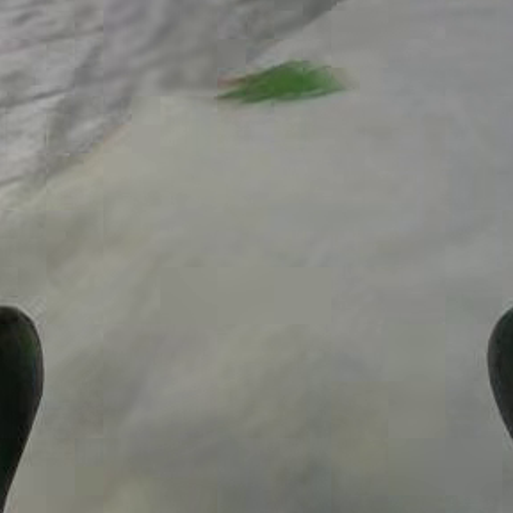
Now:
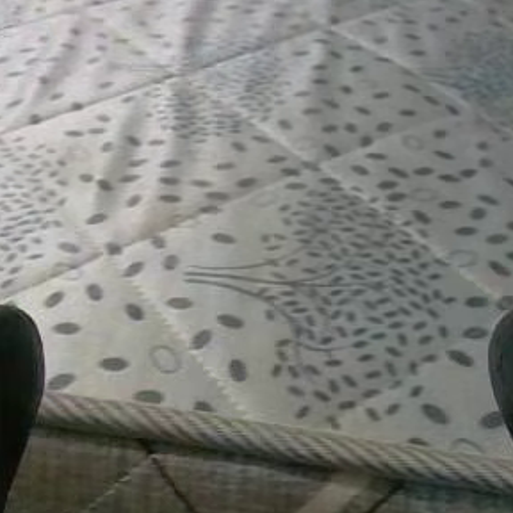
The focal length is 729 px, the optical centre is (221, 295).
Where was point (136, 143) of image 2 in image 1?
out of view
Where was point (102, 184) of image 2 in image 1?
out of view
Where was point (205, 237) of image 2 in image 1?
out of view
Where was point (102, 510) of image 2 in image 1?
out of view
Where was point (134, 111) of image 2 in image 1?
out of view
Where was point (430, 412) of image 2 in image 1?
out of view
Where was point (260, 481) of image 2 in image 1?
out of view
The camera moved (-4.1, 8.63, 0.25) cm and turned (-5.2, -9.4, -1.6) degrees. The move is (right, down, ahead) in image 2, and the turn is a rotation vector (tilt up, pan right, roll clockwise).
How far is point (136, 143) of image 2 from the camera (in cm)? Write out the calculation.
Match in image 1: out of view, so can't triangulate
Estimated depth ≈ 31.8 cm
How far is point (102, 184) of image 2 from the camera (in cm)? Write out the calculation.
Match in image 1: out of view, so can't triangulate
Estimated depth ≈ 29.7 cm
